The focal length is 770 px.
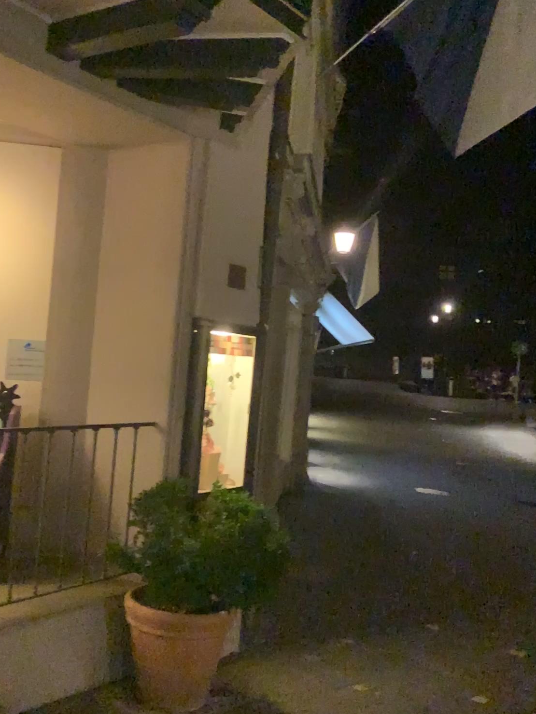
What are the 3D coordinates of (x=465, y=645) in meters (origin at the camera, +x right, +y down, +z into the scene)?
(1.24, 1.82, 5.01)

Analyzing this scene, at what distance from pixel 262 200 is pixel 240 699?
2777mm

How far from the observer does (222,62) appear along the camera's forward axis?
339 cm

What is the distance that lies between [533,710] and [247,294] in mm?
2726

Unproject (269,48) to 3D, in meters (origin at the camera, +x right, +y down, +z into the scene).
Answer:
(0.01, -1.37, 3.35)

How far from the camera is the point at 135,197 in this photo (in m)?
4.44

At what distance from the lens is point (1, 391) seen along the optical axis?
4.57m

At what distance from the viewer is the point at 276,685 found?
4.13 metres

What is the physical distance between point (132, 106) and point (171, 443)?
183 cm

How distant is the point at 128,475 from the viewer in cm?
433

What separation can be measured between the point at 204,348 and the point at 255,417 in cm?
66

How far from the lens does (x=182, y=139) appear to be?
4.28m

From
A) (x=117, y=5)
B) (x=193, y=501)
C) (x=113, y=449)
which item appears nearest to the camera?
(x=117, y=5)

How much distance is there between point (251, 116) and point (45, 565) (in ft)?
9.44

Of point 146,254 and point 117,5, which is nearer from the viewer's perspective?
point 117,5

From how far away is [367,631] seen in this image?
5116 millimetres

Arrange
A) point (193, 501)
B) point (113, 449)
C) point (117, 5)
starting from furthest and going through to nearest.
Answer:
point (113, 449) → point (193, 501) → point (117, 5)

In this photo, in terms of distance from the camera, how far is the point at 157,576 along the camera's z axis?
141 inches

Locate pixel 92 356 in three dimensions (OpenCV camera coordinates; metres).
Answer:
(-1.06, -0.01, 4.63)

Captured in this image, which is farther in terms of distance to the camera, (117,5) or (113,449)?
(113,449)

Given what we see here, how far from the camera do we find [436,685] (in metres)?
4.38

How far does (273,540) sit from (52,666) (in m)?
1.19
